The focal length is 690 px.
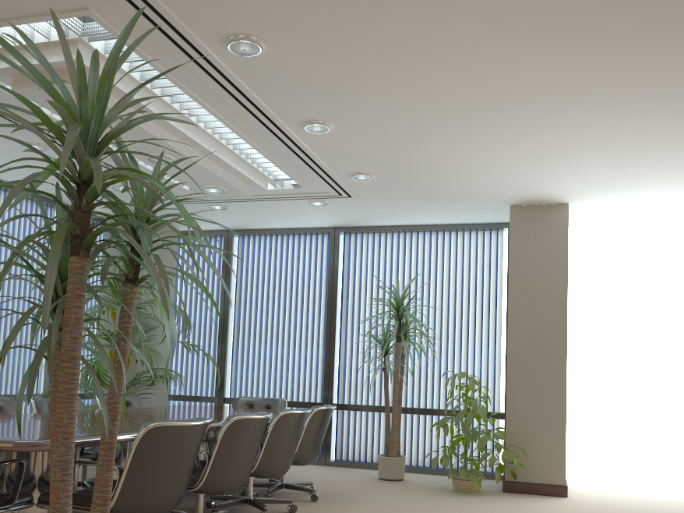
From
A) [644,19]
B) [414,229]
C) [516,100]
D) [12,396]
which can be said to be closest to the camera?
[644,19]

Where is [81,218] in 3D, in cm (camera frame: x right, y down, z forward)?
(-66, -9, 175)

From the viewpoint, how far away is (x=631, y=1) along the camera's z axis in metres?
3.54

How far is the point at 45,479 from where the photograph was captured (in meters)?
4.05

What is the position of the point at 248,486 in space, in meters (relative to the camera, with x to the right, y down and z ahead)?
(-0.75, 1.86, 5.41)

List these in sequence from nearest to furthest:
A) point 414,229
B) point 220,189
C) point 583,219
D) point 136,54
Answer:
point 136,54, point 220,189, point 583,219, point 414,229

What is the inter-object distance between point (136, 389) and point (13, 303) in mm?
1657

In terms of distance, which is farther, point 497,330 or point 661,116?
point 497,330

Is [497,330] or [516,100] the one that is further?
[497,330]

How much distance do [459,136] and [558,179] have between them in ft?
4.98

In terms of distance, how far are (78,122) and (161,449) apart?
7.61ft

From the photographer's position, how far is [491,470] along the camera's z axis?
26.1 feet

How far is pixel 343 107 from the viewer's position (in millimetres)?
5019

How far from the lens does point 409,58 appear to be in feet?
13.9

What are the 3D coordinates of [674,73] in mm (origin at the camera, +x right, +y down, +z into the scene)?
(2013, -1100, 4292)

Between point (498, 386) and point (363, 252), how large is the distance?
2.40 m

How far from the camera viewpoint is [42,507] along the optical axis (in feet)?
12.3

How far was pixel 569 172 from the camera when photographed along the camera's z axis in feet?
20.7

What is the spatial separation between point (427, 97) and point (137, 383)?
551 centimetres

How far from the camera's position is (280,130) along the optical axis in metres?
5.50

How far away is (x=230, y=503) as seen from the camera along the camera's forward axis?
5.25 meters

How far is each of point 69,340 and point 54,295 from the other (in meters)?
0.25
